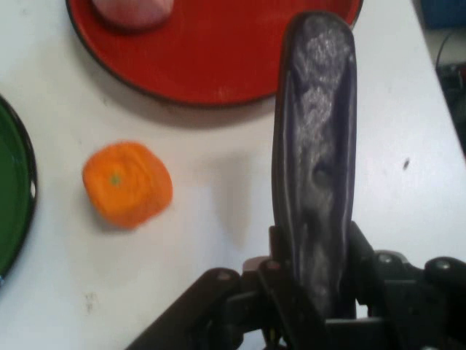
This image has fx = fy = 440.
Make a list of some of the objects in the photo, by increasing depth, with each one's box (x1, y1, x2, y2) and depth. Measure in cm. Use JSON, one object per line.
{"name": "green plate", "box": [0, 96, 37, 286], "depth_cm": 33.6}
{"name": "red plate", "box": [67, 0, 362, 106], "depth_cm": 36.9}

